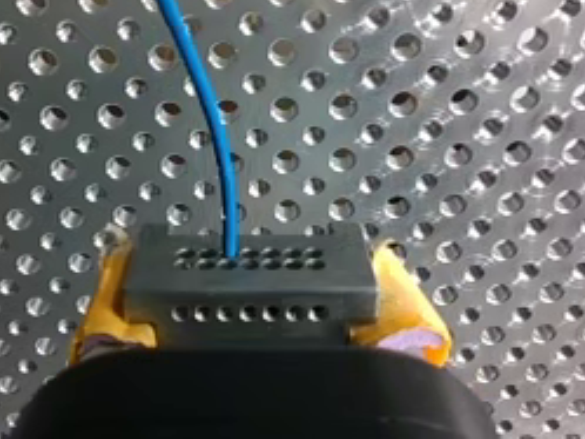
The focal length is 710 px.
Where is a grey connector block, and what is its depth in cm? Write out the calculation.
Pixel: (280, 296)
Endpoints: (123, 287), (374, 284)
Size in the image = sqrt((374 - 123)^2 + (287 - 284)^2) = 251 px
True size: about 4.5 cm
Depth = focal length * true size / size in the image = 710 * 4.5 / 251 = 12.7 cm
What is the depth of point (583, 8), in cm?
22.5
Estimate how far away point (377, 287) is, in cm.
12.5
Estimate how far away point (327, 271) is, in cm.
12.9
